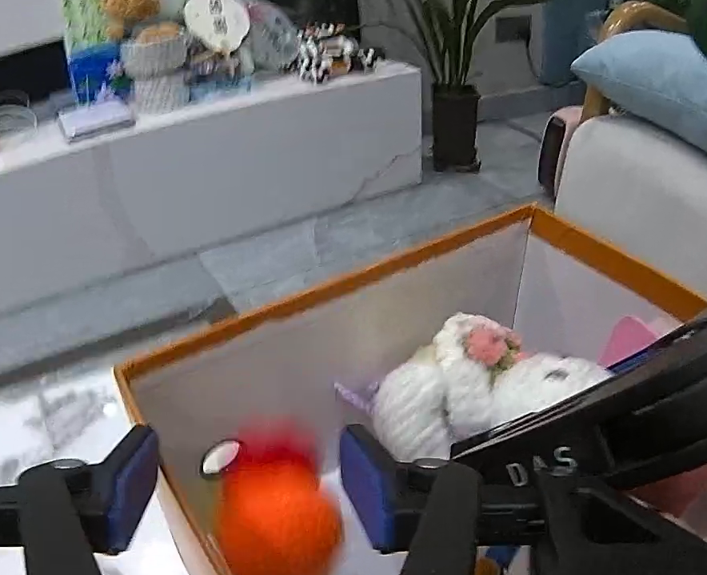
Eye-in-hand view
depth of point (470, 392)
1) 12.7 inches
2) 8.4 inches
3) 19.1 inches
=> 2
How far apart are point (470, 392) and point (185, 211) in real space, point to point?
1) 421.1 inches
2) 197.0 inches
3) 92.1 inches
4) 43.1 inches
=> 4
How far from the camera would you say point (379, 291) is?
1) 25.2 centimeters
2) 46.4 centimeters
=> 1
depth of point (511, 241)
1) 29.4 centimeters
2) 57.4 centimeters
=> 1
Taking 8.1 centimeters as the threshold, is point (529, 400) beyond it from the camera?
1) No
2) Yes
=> 2
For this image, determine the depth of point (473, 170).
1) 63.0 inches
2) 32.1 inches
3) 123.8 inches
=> 1
